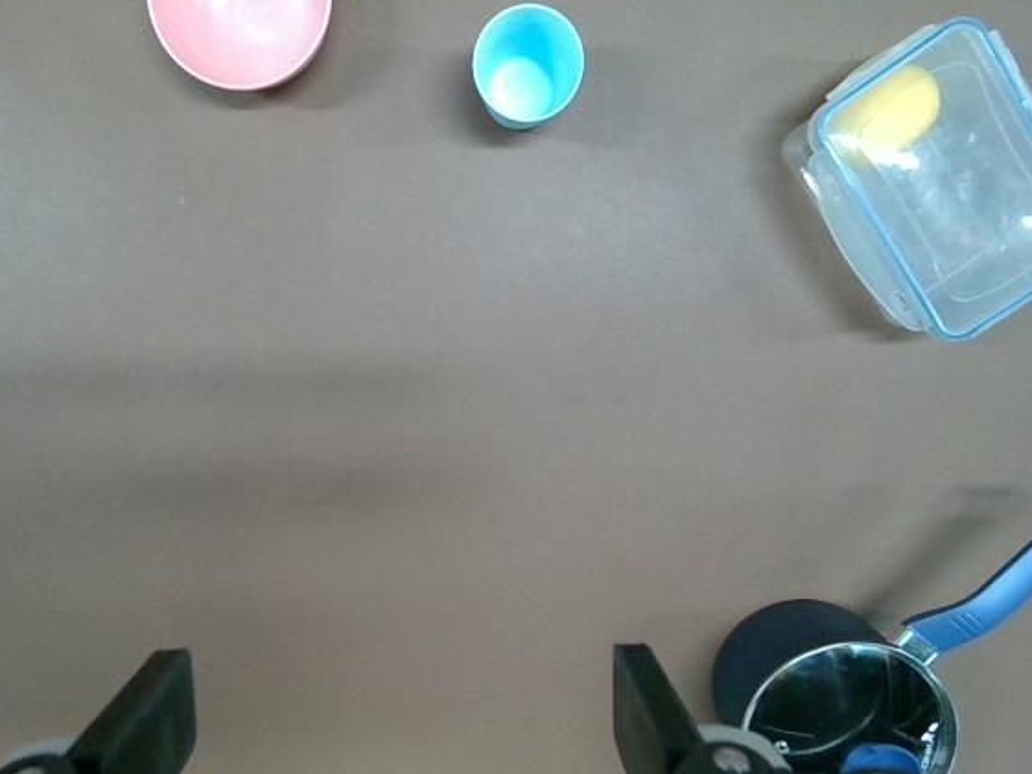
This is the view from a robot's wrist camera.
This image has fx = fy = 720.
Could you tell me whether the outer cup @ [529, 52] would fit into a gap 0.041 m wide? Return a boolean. False
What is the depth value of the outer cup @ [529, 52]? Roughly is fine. Around 0.54 m.
